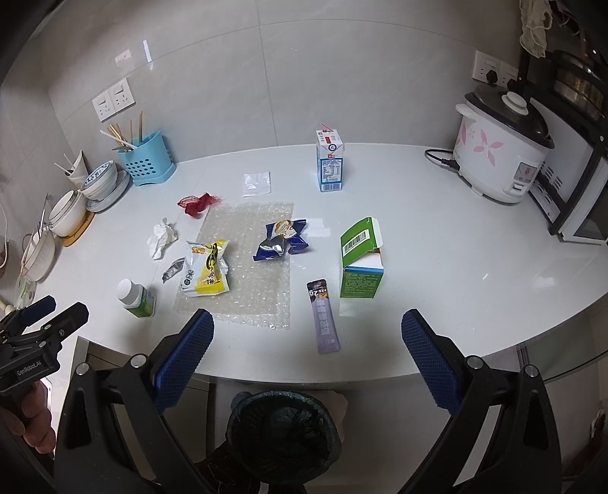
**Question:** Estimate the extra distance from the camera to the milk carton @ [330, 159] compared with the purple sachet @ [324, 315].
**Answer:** 9.8 cm

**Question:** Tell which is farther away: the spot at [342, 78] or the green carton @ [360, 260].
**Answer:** The spot at [342, 78]

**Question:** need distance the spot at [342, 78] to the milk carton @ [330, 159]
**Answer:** 23.4 cm

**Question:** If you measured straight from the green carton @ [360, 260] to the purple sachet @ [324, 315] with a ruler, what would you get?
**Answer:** 9.4 cm

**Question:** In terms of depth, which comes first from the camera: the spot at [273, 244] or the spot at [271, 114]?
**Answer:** The spot at [273, 244]

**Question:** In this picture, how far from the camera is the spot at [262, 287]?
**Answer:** 33.5 cm

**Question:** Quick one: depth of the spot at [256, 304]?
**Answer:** 31.8 cm

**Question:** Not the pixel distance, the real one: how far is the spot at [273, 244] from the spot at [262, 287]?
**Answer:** 6.4 cm

